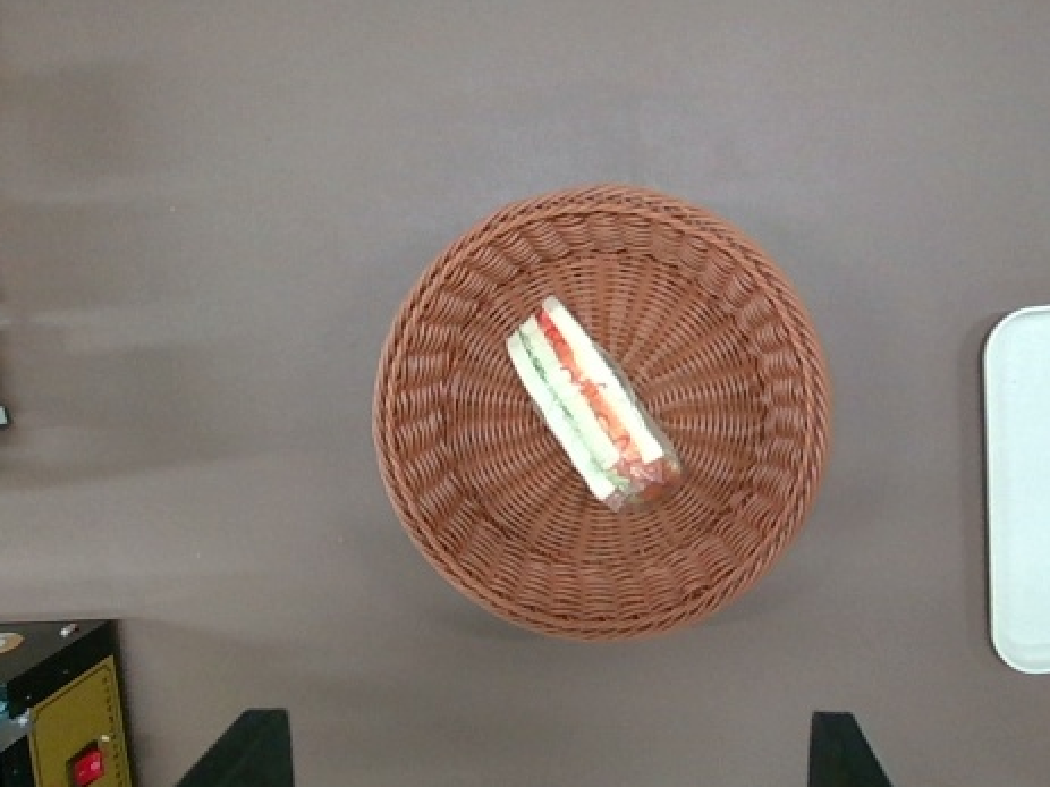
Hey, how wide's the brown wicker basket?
29.2 centimeters
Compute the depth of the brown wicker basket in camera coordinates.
60.0 centimeters
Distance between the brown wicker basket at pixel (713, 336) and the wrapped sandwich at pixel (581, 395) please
12.1 centimeters
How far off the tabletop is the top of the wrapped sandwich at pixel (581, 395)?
12.6 centimeters
